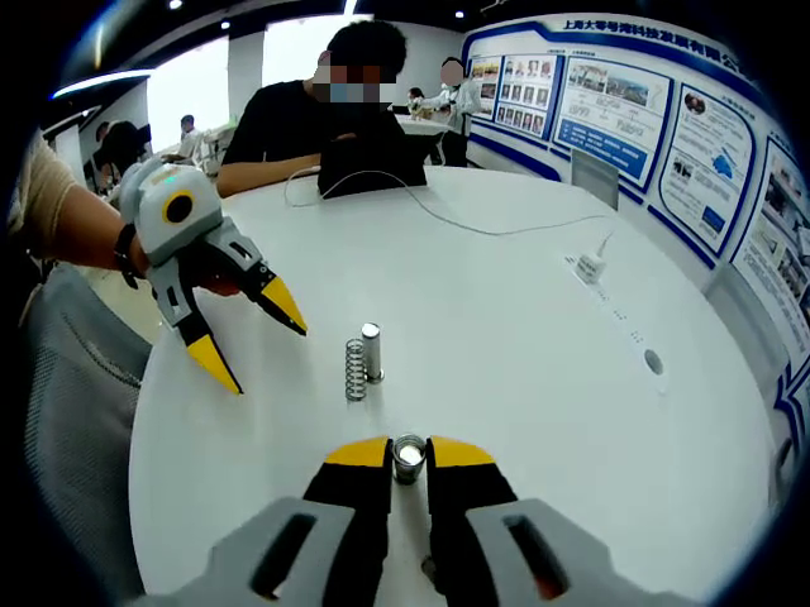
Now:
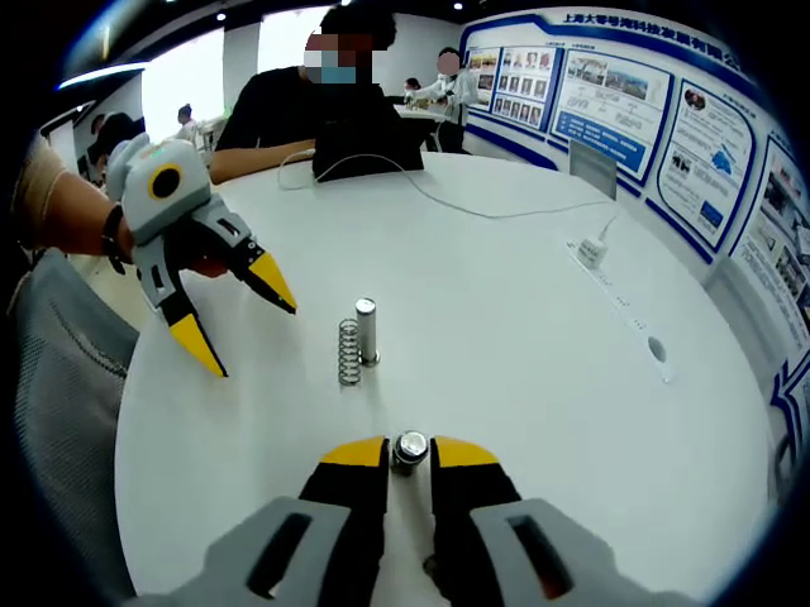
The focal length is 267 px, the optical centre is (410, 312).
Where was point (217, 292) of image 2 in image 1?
[229, 309]
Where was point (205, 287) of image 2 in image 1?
[218, 305]
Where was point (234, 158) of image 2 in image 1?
[241, 172]
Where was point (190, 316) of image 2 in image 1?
[206, 337]
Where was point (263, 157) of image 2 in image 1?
[270, 171]
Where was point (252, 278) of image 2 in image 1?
[264, 301]
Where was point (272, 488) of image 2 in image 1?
[278, 492]
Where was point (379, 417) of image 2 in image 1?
[382, 428]
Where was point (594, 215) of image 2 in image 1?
[592, 230]
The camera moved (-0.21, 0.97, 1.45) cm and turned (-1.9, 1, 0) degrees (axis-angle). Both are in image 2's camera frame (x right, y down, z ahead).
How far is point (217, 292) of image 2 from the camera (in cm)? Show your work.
In image 1: (229, 309)
Lens distortion: too large to triangulate
Depth by eye ≈ 22.9 cm
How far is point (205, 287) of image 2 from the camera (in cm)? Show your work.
In image 1: (218, 305)
Lens distortion: too large to triangulate
Depth by eye ≈ 23.2 cm
